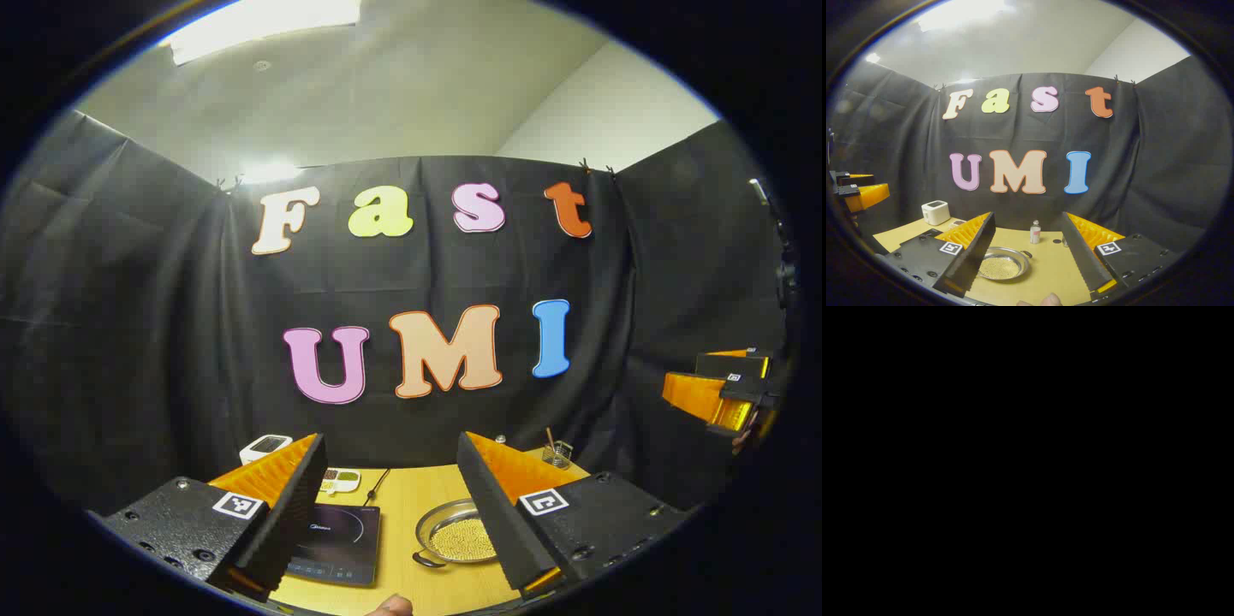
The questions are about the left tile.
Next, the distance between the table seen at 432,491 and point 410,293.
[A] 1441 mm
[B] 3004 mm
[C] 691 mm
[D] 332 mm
C
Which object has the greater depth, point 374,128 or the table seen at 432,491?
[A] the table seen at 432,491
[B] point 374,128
B
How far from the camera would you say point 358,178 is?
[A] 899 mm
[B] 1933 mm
A
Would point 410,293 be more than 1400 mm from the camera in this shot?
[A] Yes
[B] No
B
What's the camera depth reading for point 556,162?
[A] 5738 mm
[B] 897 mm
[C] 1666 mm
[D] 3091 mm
B
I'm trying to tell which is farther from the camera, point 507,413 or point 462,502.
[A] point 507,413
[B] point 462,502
A
